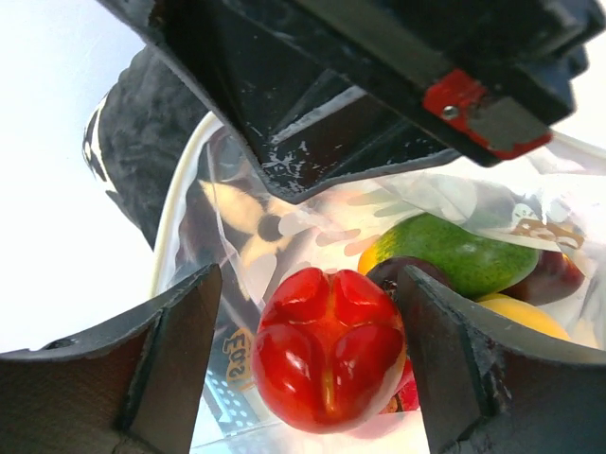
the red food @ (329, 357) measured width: 2.1 in.
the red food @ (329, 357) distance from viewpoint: 5.0 in.
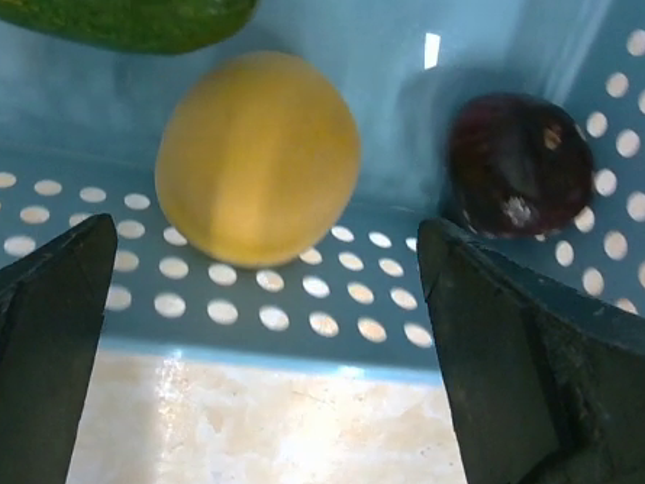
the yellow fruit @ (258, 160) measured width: 2.4 in.
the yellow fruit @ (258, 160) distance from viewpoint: 5.9 in.
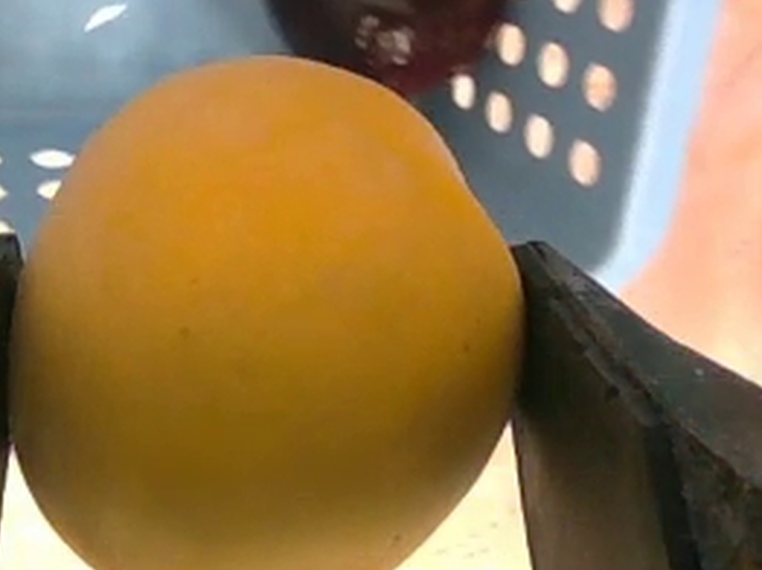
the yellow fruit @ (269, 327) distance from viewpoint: 4.4 in.
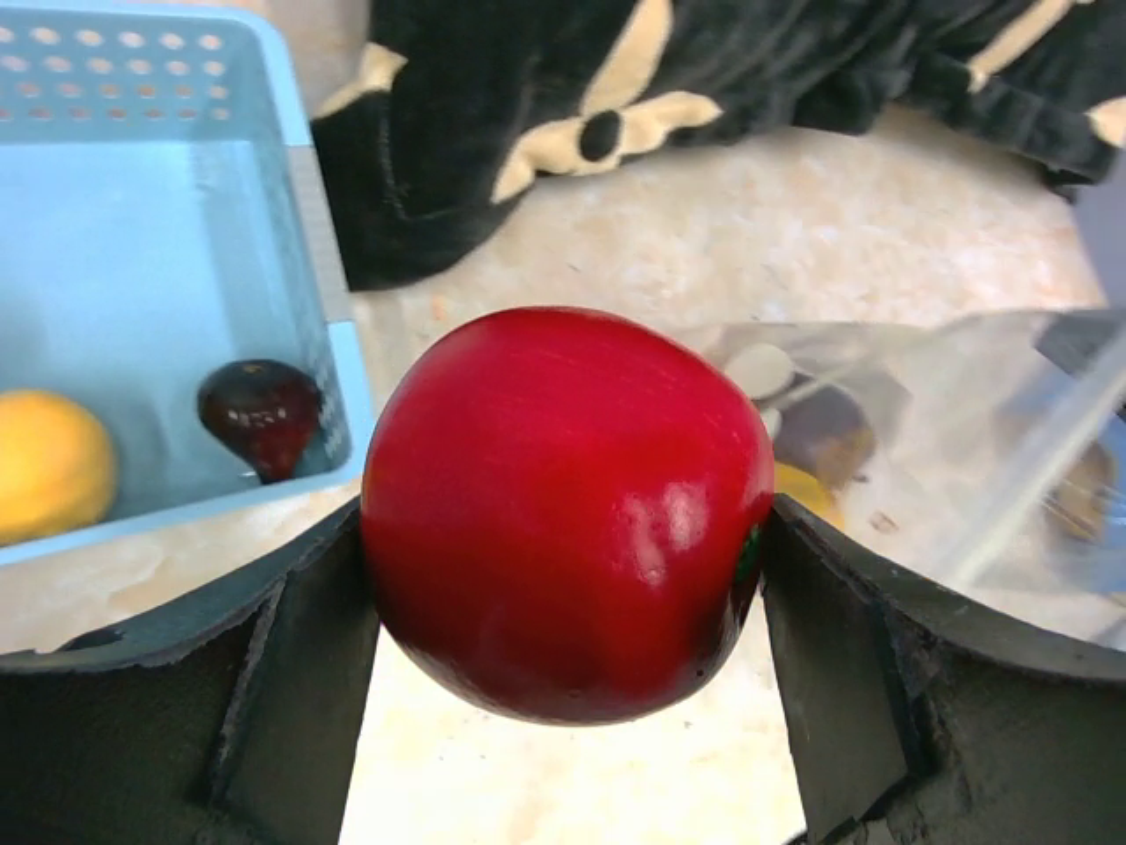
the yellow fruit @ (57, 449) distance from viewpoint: 9.9 in.
